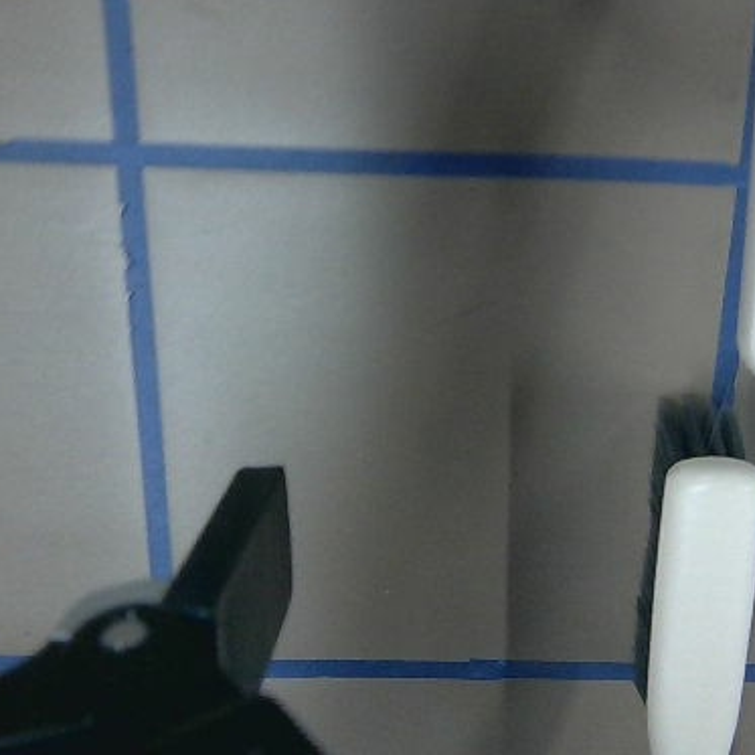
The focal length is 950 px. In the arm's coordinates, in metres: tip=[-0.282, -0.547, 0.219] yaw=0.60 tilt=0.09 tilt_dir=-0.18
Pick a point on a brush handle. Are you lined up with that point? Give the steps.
Brush handle: pixel (713, 502)
Going straight down, the gripper lands at: (508, 216)
Offset right in the picture ≈ 0.071 m
Offset up in the picture ≈ -0.097 m
Picture right, in the arm's axes = (cos(yaw), sin(yaw)) = (cos(0.60), sin(0.60)) = (0.825, 0.565)
Picture up, in the arm's axes = (-sin(yaw), cos(yaw)) = (-0.565, 0.825)
Move = offset right × picture right + offset up × picture up = 0.071 × (0.825, 0.565) + (-0.097) × (-0.565, 0.825) = (0.113, -0.040) m
Target = tip + move = (-0.282, -0.547) + (0.113, -0.040) = (-0.169, -0.587) m
Distance to move = √(0.113² + (-0.040)²) = 0.120 m
Lined up (within 0.02 m)? 0.120 ≥ 0.02, so no
